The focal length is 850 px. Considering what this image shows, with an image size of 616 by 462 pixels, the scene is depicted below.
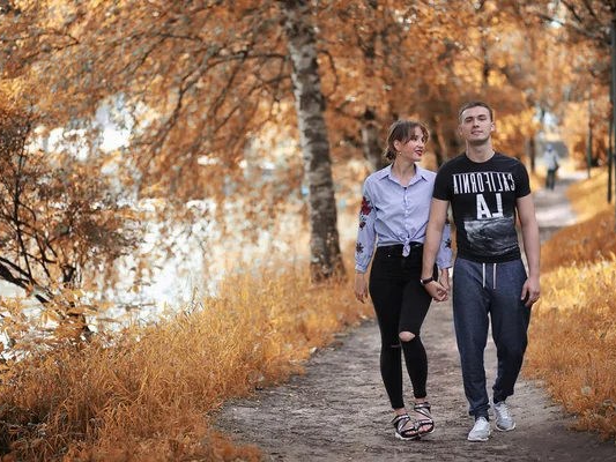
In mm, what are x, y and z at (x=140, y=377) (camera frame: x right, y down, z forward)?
(-1140, 995, 5772)

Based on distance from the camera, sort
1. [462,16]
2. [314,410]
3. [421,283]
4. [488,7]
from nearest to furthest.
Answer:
1. [421,283]
2. [314,410]
3. [462,16]
4. [488,7]

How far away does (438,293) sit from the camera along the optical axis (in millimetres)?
5087

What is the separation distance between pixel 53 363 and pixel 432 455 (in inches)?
109

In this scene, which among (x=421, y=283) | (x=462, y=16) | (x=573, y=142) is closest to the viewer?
(x=421, y=283)

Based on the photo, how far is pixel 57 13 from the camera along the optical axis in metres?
11.4

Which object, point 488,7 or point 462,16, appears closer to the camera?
point 462,16

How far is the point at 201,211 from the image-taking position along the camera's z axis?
14.1m

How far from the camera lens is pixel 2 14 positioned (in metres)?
10.6

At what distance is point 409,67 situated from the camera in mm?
14208

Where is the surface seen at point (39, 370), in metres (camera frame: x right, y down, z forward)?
(-1.86, 0.96, 5.86)

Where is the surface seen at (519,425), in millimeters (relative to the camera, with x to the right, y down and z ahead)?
(1410, 1298, 5695)

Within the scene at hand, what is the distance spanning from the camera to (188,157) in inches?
546

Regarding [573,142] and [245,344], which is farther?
[573,142]

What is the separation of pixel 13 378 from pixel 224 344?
1670 millimetres

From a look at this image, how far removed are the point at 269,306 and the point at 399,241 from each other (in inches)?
158

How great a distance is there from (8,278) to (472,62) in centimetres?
1163

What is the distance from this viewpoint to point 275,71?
634 inches

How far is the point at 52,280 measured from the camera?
7738 mm

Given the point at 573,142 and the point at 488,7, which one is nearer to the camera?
the point at 488,7

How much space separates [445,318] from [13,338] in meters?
6.17

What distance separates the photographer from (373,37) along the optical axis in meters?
14.6

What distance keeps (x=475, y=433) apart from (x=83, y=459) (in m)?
2.37
